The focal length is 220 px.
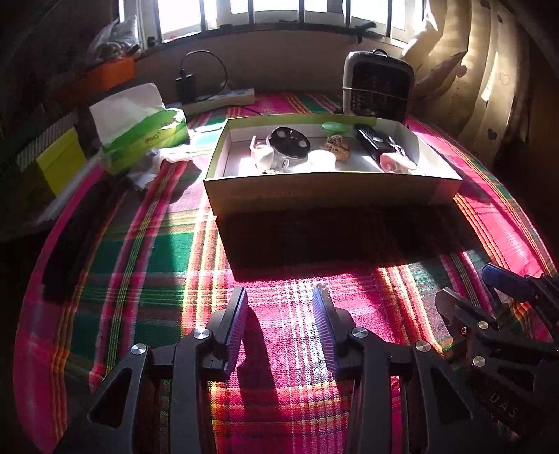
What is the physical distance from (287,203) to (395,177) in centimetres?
9.1

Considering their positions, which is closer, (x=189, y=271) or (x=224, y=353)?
(x=224, y=353)

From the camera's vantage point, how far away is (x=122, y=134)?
0.742 feet

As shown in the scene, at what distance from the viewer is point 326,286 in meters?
0.132

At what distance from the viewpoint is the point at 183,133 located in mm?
273

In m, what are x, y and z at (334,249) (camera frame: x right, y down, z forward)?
(0.040, 0.009, 0.151)

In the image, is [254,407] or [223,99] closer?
[254,407]

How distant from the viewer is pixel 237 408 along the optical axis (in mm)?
86

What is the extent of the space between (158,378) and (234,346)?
0.036 m

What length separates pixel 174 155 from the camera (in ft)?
0.730

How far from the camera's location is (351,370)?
0.208 feet

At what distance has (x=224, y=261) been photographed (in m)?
0.147

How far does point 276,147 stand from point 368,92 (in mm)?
199

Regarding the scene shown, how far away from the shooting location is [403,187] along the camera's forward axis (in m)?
0.159

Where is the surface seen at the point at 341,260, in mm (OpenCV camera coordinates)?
(43, 16, 145)

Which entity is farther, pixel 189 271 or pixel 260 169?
pixel 260 169

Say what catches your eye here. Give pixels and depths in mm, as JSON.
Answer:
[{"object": "shallow cardboard box", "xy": [328, 190], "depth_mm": 159}, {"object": "green lid", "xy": [334, 126], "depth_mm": 220}, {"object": "black remote", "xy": [373, 138], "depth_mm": 224}, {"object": "green tissue pack", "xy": [147, 129], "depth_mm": 246}, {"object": "black round disc", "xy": [289, 140], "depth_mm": 223}, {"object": "white cup", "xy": [262, 155], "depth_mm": 193}]

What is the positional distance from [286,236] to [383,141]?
0.586 ft
